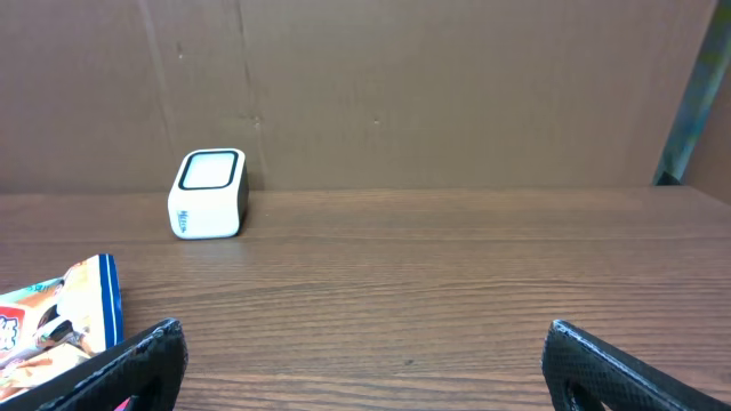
How far does the spot at [387, 299] lie from the point of view of this shot (mm)? Tell me briefly. -> Roughly 382 millimetres.
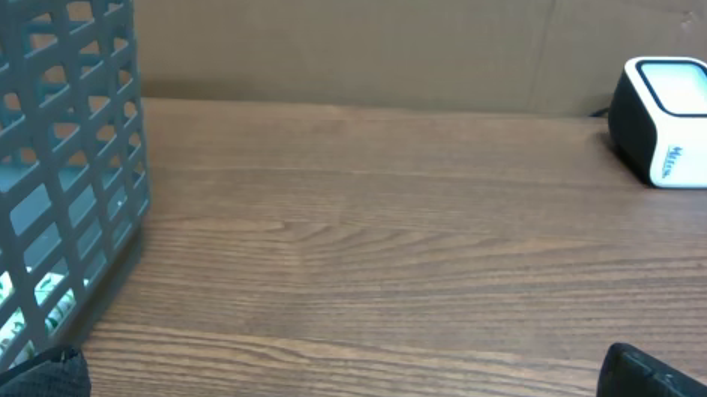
How far does the spot at [388, 340] lie from the point of view of this shot (mm)? Tell me briefly. -> Roughly 309 millimetres.
